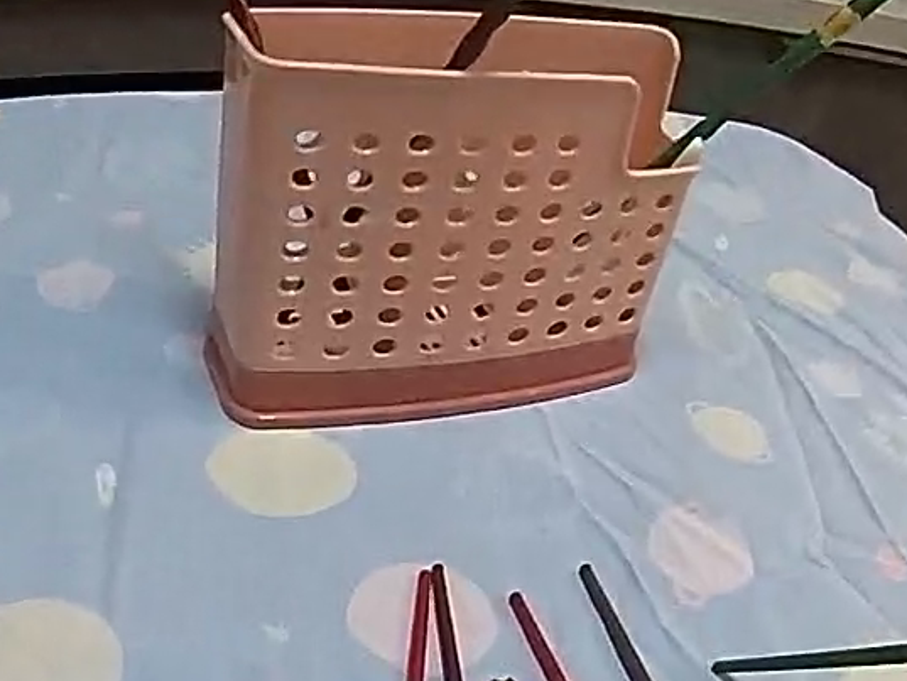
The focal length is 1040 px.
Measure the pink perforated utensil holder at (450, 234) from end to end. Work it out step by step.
Physical size ≈ 16.1 cm
Opposite edges: (446, 412), (459, 12)
Size in the image = sqrt((459 - 446)^2 + (412 - 12)^2) = 400 px
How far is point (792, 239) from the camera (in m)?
0.616
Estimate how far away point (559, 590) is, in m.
0.358
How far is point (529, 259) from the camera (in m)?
0.394
